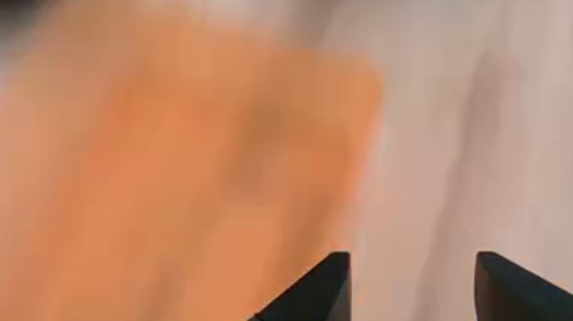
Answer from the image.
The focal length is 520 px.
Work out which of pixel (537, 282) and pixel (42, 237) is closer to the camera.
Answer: Pixel (537, 282)
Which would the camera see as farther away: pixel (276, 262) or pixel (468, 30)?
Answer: Pixel (468, 30)
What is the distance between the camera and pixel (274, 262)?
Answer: Roughly 30.9 centimetres
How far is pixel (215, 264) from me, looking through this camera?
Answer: Roughly 31.1 centimetres
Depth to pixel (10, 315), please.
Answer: Roughly 30.6 centimetres
